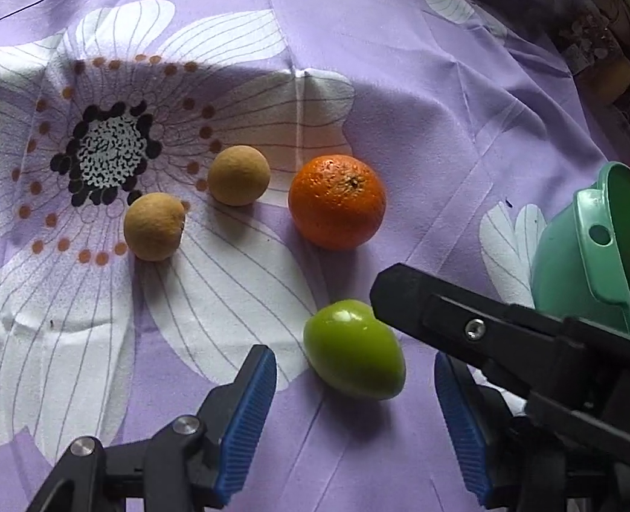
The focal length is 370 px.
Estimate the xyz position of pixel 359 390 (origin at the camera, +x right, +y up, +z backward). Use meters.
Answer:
(0.016, -0.051, -0.132)

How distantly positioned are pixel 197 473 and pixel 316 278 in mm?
110

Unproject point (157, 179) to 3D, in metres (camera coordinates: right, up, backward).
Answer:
(-0.072, 0.034, -0.155)

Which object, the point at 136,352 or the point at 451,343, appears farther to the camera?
the point at 136,352

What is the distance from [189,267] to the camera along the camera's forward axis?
0.489ft

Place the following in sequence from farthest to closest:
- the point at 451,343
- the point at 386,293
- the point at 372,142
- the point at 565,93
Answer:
the point at 565,93 > the point at 372,142 > the point at 386,293 > the point at 451,343

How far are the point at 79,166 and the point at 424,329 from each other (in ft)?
0.506

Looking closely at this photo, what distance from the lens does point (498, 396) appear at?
85 mm

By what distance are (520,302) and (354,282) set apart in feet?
0.274

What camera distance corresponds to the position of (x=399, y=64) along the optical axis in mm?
254

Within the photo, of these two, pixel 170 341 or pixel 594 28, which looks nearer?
pixel 170 341

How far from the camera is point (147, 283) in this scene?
0.140m

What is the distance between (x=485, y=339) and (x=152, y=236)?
0.115m

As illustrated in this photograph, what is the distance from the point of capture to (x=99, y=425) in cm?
10.9

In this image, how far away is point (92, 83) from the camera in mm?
134

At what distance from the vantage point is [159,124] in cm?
15.2

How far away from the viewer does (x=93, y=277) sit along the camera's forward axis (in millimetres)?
132

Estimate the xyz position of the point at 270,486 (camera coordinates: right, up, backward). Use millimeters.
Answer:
(-19, -86, -119)

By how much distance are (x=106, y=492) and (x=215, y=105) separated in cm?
15.8

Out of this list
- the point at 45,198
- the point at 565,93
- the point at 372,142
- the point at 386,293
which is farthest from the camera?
the point at 565,93

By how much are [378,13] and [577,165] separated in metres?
0.253

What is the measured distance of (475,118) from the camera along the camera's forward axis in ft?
0.853

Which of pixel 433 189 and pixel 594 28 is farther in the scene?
pixel 594 28
